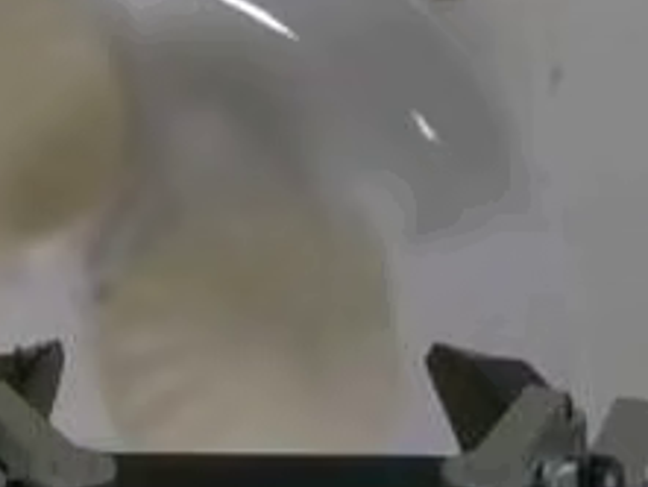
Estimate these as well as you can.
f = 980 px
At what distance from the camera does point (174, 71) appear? 27.8 cm, roughly.
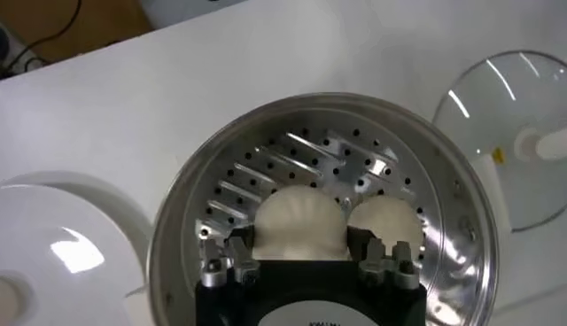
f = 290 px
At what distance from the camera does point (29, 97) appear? 41.2 cm, roughly.
